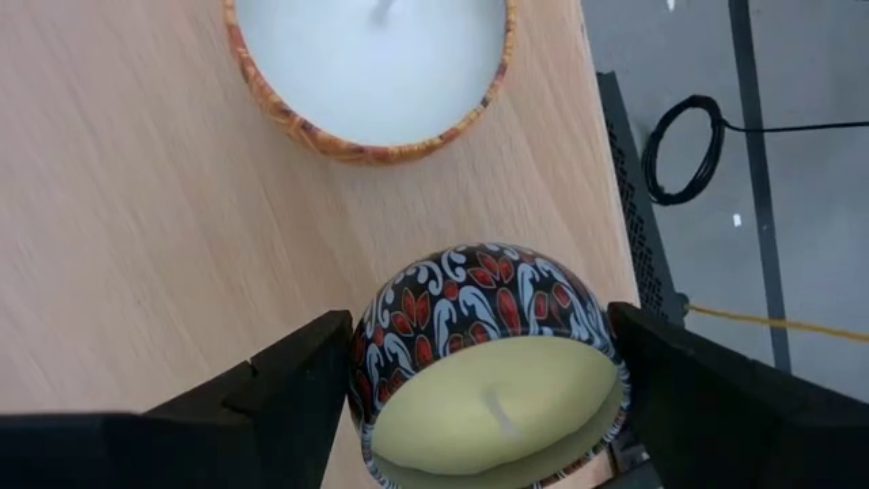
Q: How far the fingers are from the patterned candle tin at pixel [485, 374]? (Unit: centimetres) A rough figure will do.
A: around 2 centimetres
